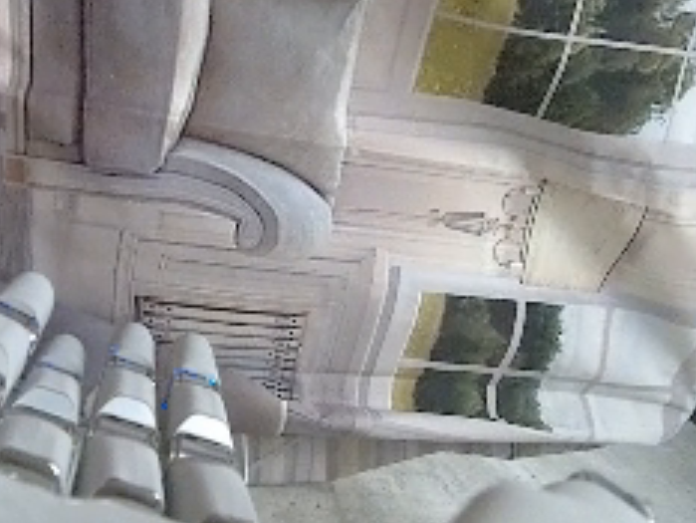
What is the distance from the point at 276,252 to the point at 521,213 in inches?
11.22

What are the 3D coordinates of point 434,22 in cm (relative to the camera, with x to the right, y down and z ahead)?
(7.6, -20.7, 68.9)

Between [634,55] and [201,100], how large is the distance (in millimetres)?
421

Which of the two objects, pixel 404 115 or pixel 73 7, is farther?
pixel 404 115

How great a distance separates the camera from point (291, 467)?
79.1 centimetres

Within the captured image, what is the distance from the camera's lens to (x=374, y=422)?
763 mm

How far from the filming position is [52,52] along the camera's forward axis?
62.7 cm

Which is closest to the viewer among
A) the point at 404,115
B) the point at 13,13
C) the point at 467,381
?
the point at 13,13

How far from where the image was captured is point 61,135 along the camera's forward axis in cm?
63.3

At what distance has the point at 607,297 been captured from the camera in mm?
851

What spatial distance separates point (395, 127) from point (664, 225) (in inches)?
12.31

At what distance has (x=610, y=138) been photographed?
2.428 feet

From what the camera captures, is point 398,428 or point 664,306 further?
point 664,306

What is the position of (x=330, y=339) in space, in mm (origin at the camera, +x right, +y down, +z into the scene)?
(-24, 83, 745)

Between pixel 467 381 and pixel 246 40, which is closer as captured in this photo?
pixel 246 40

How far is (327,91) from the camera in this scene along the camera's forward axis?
708mm

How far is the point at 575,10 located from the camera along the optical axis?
2.252 ft

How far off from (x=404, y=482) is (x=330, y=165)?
1.426 ft

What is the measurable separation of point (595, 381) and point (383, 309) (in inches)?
11.99

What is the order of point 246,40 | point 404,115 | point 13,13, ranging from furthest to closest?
point 404,115
point 246,40
point 13,13

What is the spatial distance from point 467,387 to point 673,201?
0.923 ft

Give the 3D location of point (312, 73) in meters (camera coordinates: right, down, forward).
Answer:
(-0.042, -0.173, 0.702)

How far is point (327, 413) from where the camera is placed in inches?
29.07
